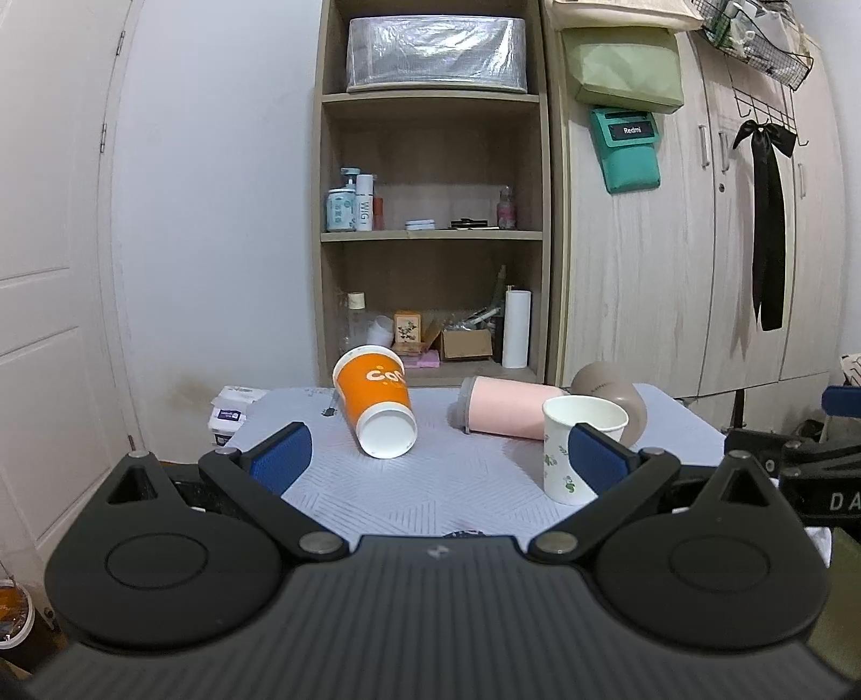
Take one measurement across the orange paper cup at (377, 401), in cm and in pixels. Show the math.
Actual size ≈ 6.8 cm
Edges: (346, 414), (407, 390)
Size in pixels = √((407 − 346)² + (414 − 390)²) = 66 px
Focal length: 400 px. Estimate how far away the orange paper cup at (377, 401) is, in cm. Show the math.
Depth = focal length × actual size / size in pixels = 400 × 6.8 / 66 = 41.2 cm
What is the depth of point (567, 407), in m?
0.332
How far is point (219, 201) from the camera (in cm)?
104.9
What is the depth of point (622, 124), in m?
0.633
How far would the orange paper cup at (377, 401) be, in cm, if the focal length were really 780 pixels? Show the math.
Depth = focal length × actual size / size in pixels = 780 × 6.8 / 66 = 80.4 cm
